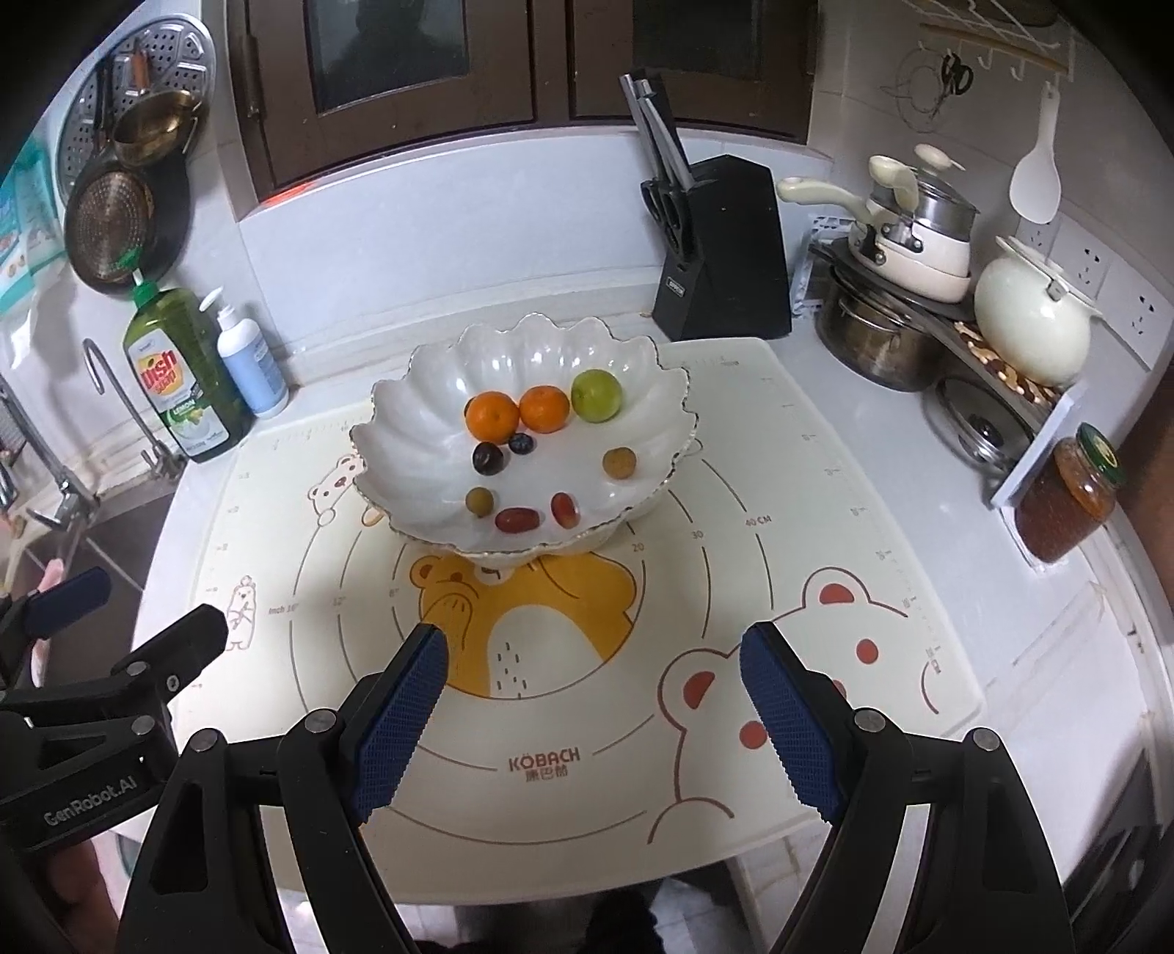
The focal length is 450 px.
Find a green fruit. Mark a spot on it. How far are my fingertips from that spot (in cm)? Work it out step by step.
Where the fingertips would meet: pixel (597, 629), depth: about 12.9 cm
Green fruit: pixel (596, 395), depth: about 39.2 cm
Ahead = object depth - fingertip depth = 39.2 - 12.9 = 26.3 cm
Right of the fingertips: about 0.2 cm
Down from the fingertips: about -13.2 cm
Distance = sqrt(ahead^2 + right^2 + down^2) = sqrt(26.3^2 + 0.2^2 + (-13.2)^2) = 29.4 cm
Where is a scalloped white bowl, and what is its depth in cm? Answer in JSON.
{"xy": [413, 445], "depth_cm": 39.1}
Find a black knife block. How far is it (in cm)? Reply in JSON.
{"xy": [723, 286], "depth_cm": 45.3}
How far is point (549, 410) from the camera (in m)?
0.39
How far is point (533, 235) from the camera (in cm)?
47.0
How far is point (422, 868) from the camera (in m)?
0.20
